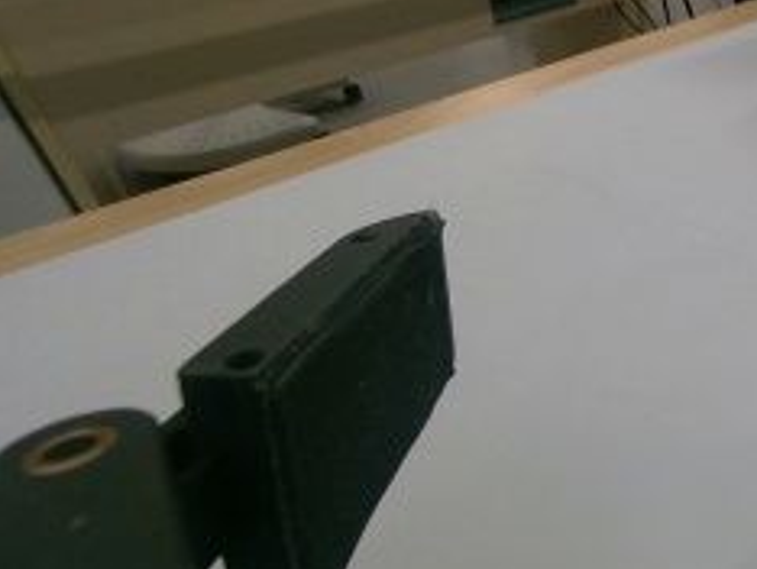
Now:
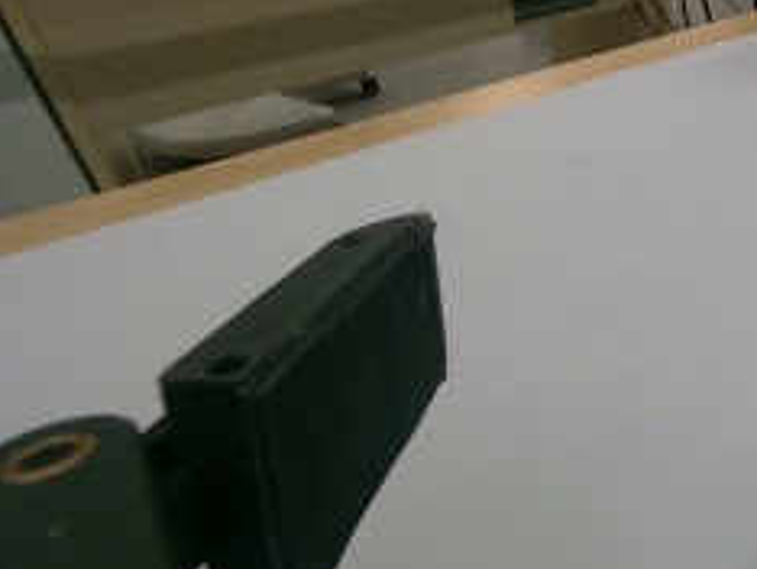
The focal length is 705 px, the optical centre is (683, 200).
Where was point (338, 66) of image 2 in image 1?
[321, 74]
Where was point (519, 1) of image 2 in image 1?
[498, 3]
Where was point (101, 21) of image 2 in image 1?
[74, 38]
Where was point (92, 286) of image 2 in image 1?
[56, 313]
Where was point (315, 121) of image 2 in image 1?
[298, 131]
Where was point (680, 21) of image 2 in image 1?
[662, 17]
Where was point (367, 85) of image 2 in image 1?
[349, 92]
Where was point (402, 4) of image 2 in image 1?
[380, 11]
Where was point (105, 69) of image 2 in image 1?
[80, 87]
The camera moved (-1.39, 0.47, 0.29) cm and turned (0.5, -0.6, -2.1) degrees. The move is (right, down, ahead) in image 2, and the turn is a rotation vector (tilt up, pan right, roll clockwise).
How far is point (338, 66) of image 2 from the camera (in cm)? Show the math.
Same point in image 1: (321, 74)
Lens distortion: small
With the camera's turn undone = (321, 74) rotated by (-0.5, 0.6, 2.1) degrees = (336, 68)
Disparity in x = 336 - 338 = -2 px, too small to triangulate
Depth: about 134.8 cm
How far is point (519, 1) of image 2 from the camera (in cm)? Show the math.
Same point in image 1: (498, 3)
Lens distortion: small
With the camera's turn undone = (498, 3) rotated by (-0.5, 0.6, 2.1) degrees = (513, 4)
Disparity in x = 513 - 519 = -6 px, too small to triangulate
Depth: about 151.7 cm
